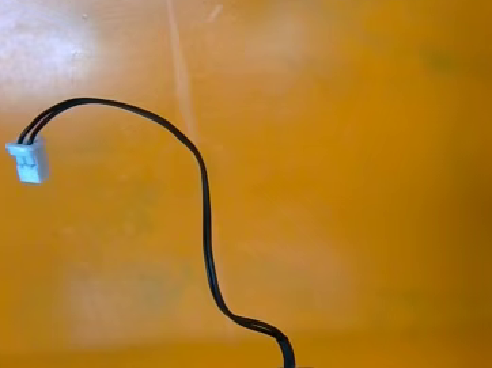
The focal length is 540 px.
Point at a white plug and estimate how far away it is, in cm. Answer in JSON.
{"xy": [31, 164], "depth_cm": 22.1}
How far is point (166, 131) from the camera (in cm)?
21.3
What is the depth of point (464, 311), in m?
0.230
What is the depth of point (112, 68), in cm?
20.6
